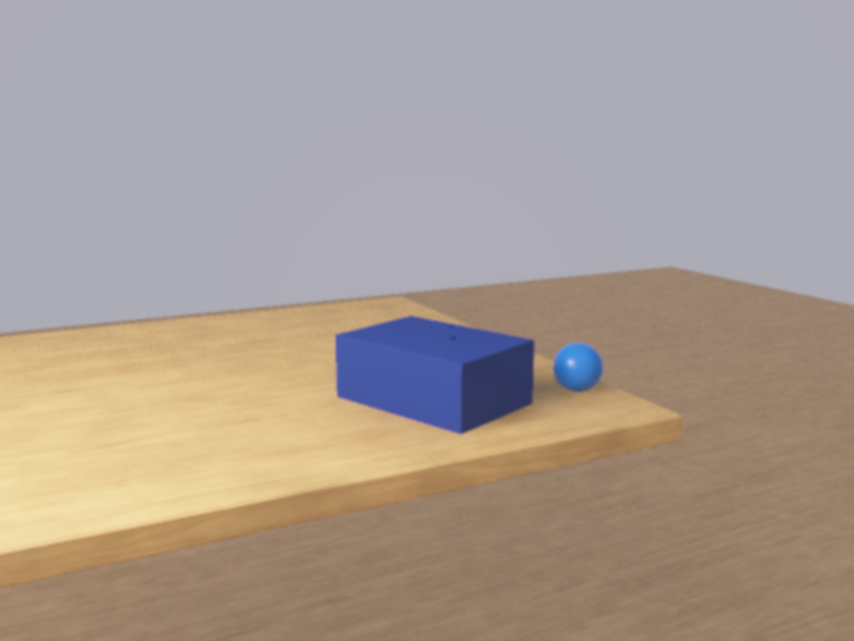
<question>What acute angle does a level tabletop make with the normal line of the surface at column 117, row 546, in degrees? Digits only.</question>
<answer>0</answer>
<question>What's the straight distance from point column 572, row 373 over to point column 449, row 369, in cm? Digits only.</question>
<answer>17.9</answer>
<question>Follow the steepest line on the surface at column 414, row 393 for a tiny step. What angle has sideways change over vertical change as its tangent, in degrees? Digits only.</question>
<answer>0</answer>
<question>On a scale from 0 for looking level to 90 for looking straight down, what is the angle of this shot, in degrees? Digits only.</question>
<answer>13</answer>
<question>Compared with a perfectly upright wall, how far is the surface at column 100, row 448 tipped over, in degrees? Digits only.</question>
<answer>90</answer>
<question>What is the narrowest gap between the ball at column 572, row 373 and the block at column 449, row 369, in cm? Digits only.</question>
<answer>4.5</answer>
